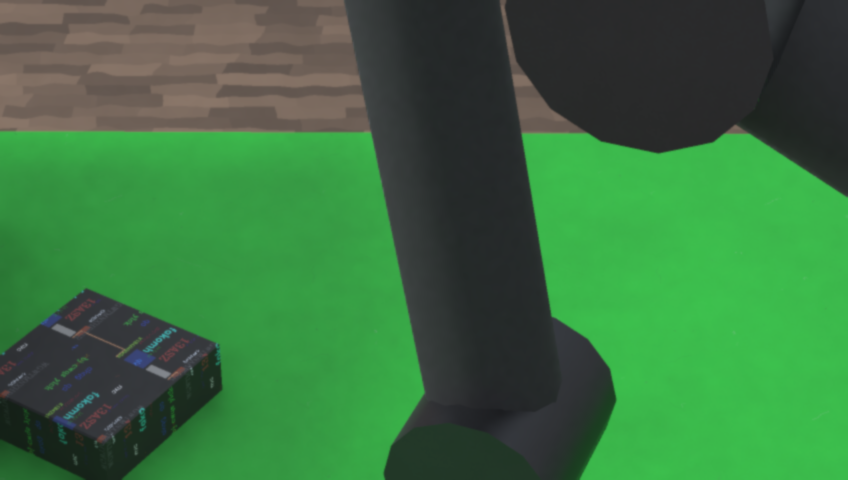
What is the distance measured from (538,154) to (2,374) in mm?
336

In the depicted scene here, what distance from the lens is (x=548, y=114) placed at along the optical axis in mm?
2499

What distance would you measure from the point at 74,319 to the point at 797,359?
0.340 m

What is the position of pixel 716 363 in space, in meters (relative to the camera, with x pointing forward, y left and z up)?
(1.018, -0.138, -0.058)

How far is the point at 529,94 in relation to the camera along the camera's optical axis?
2534 mm

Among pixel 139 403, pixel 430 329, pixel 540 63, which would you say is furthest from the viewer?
pixel 139 403

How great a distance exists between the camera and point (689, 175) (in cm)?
114.7

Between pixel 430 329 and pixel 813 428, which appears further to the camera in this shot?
pixel 813 428

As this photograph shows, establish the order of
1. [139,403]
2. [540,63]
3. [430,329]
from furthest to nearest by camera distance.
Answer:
[139,403]
[430,329]
[540,63]

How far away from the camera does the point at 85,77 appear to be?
2.563m

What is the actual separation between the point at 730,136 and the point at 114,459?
0.414m

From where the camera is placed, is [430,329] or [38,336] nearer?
[430,329]

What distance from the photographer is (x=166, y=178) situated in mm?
1144

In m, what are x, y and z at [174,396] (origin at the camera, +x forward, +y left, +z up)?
(0.966, 0.112, -0.070)

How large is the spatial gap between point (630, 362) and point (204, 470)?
0.209 m

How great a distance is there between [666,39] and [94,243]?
0.685m

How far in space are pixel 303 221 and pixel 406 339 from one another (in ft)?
0.366

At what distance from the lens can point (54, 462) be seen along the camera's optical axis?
0.957m

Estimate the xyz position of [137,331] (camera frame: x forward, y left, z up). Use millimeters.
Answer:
(991, 132, -42)

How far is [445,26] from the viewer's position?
0.609 metres

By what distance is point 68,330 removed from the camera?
39.04 inches

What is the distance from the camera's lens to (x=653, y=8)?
17.50 inches
